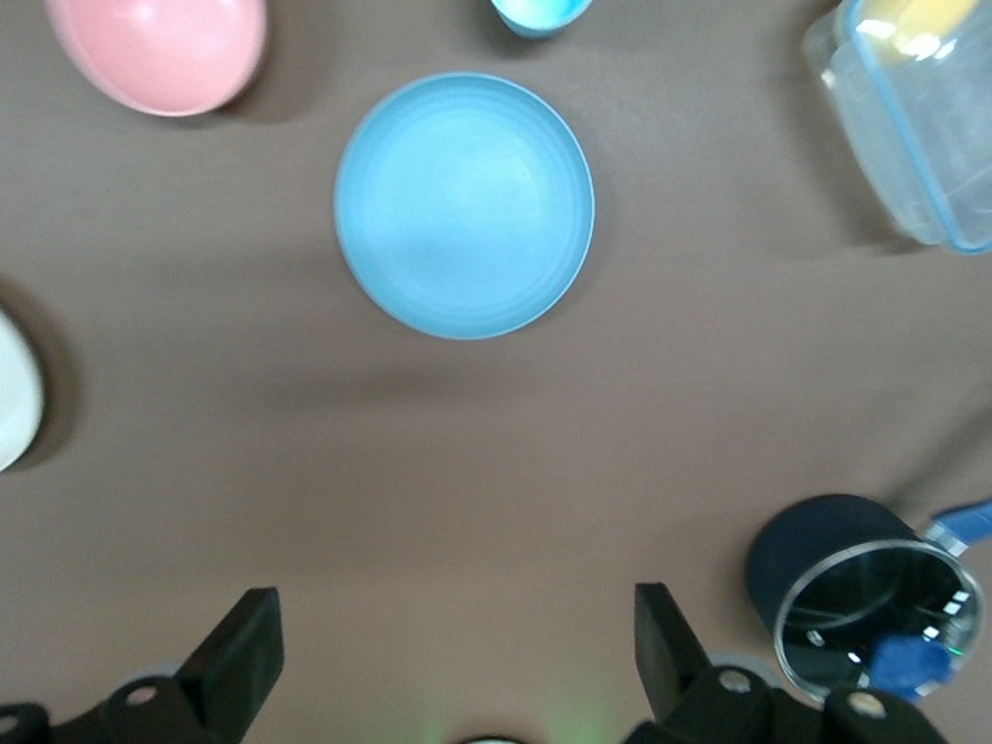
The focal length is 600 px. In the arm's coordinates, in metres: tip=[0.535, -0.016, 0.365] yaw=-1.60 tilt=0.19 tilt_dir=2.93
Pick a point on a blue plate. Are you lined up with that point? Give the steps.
Blue plate: at (464, 205)
Spot straight below the gripper: (496, 319)
Offset right in the picture ≈ -0.025 m
Offset up in the picture ≈ 0.093 m
Picture right, in the arm's axes = (cos(yaw), sin(yaw)) = (cos(-1.60), sin(-1.60)) = (-0.029, -1.000)
Picture up, in the arm's axes = (-sin(yaw), cos(yaw)) = (1.000, -0.029)
Move = offset right × picture right + offset up × picture up = -0.025 × (-0.029, -1.000) + 0.093 × (1.000, -0.029) = (0.094, 0.022) m
New position = tip + move = (0.535, -0.016) + (0.094, 0.022) = (0.629, 0.006) m
Length of the move = √(0.094² + 0.022²) = 0.097 m
Lined up (within 0.02 m)? 0.097 ≥ 0.02, so no
